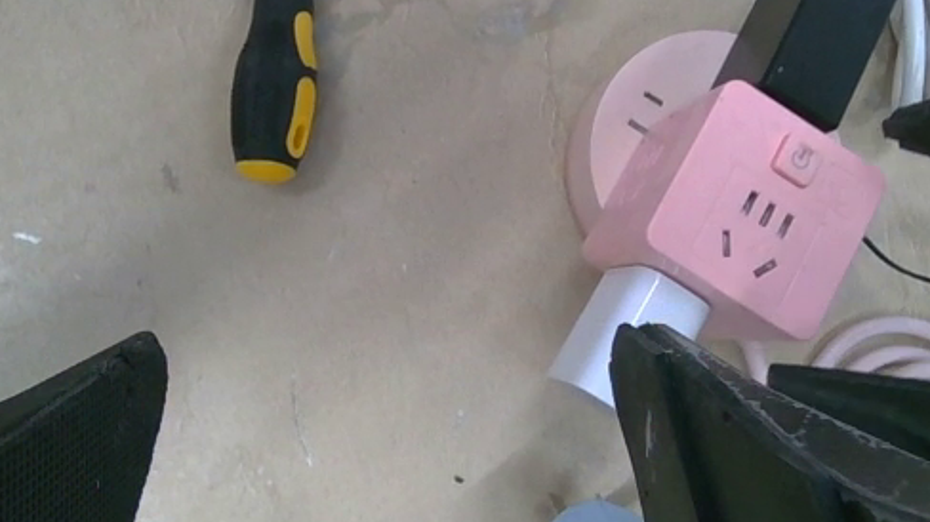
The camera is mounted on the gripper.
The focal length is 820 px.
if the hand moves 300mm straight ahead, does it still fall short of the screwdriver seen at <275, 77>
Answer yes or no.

No.

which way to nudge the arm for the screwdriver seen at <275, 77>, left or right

Left.

